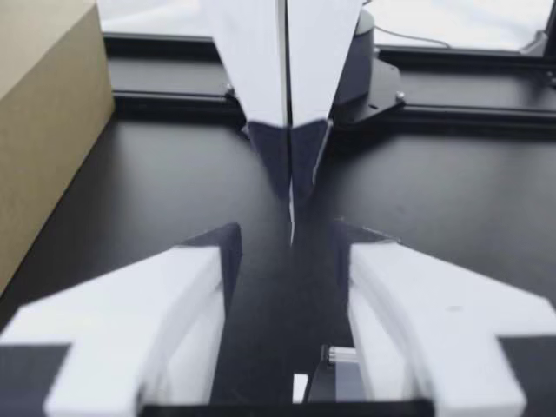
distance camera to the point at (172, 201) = 0.50 m
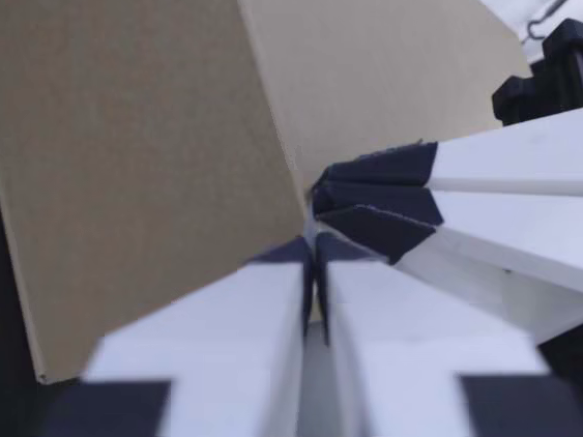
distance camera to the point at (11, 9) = 0.24 m
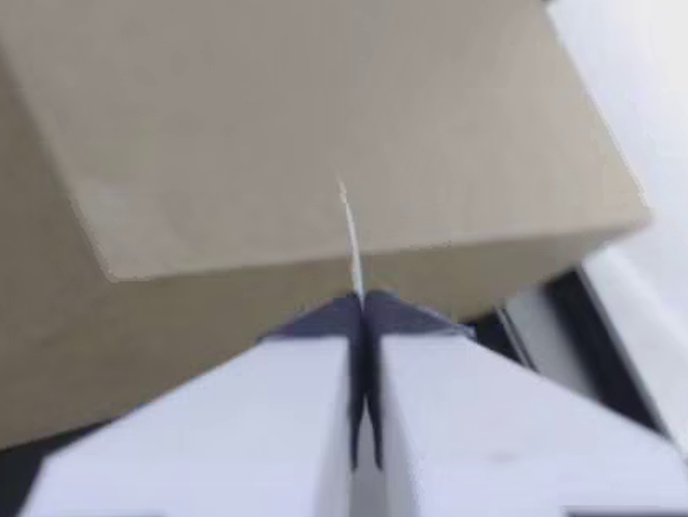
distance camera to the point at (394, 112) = 0.34 m
